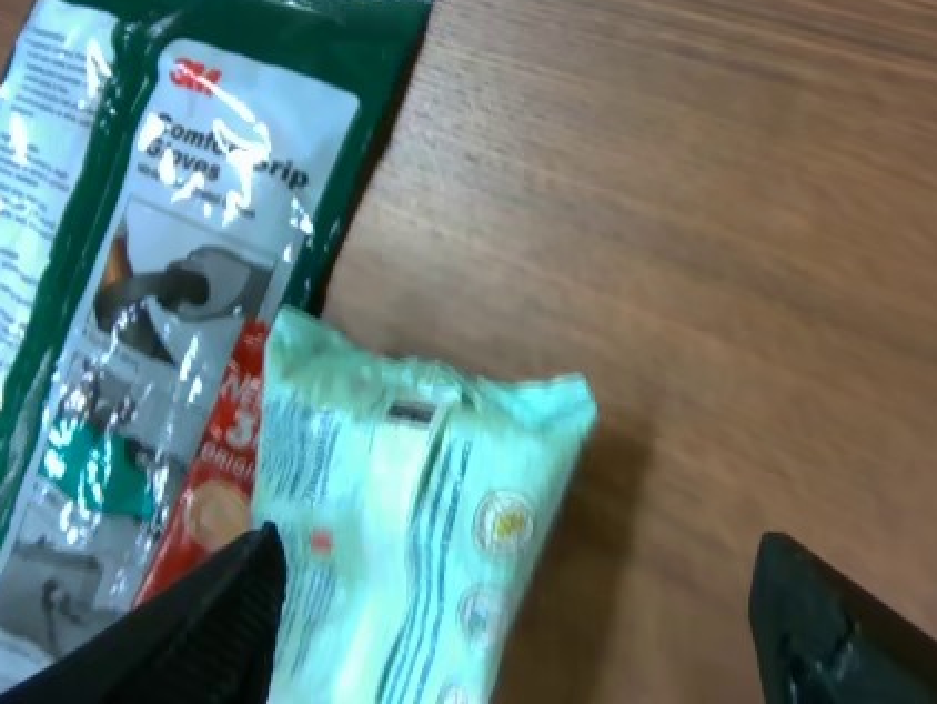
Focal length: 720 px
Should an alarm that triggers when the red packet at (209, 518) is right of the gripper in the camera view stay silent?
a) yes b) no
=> a
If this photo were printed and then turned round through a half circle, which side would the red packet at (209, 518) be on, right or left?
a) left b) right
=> b
